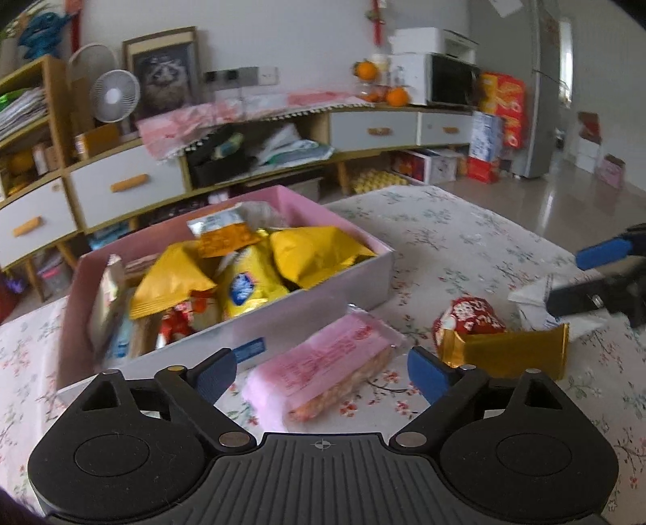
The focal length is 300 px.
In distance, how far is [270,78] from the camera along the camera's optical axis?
3.425 ft

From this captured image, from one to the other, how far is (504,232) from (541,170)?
1.94 meters

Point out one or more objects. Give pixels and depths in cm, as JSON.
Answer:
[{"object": "microwave", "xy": [444, 79], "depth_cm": 109.1}, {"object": "fan", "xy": [115, 95], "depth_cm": 65.4}, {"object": "floor", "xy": [538, 202], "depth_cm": 132.4}, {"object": "pink snack packet", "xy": [323, 368], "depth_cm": 15.8}, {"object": "pink box", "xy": [347, 279], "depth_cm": 19.8}]

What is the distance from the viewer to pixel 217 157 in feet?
2.78

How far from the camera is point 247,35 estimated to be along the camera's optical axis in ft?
2.91

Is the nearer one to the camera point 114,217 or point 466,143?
point 114,217

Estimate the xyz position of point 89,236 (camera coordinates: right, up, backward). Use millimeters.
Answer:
(-800, 144, -791)

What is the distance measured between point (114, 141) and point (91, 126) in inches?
5.58

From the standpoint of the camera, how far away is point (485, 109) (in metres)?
1.34

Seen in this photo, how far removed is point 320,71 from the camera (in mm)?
1115

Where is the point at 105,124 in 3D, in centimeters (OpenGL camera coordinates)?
(-72.5, 51.0, -70.3)

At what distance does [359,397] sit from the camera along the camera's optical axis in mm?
169

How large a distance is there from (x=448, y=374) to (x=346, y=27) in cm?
153.0

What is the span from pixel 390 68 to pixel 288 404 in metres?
1.54

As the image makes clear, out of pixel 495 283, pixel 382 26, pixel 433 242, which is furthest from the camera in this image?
pixel 382 26

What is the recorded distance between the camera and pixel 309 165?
1.04 metres

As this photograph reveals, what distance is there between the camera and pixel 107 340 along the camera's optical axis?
184 mm

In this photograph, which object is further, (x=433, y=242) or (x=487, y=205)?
(x=487, y=205)
